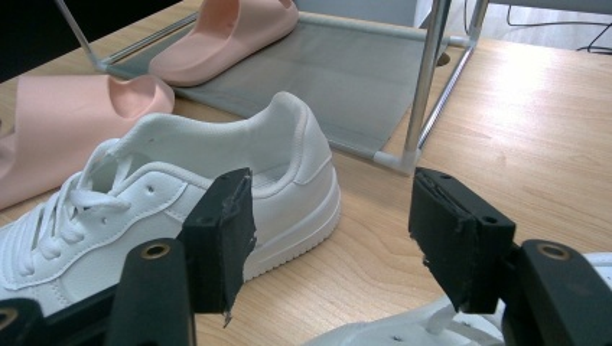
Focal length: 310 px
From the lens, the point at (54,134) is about 0.30 m away.
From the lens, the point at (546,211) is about 0.24 m away.
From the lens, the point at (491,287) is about 0.07 m away.
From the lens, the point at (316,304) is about 0.21 m away.
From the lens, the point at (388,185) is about 0.27 m away.
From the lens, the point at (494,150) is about 0.29 m away.
